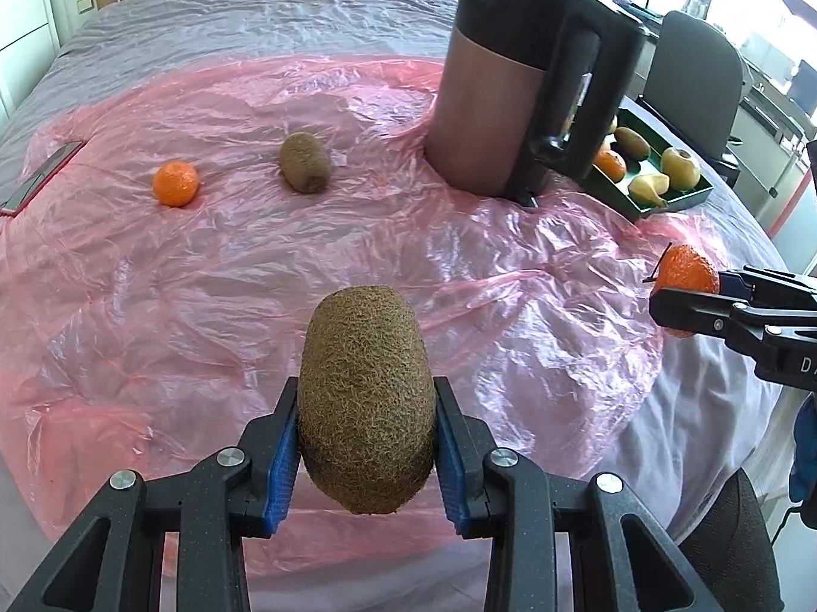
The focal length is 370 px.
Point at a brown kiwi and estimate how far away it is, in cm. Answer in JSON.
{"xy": [365, 398], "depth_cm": 9.0}
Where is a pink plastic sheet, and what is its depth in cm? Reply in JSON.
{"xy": [255, 260], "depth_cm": 26.5}
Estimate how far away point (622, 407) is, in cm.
20.2
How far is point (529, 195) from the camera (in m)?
0.329
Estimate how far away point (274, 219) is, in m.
0.295
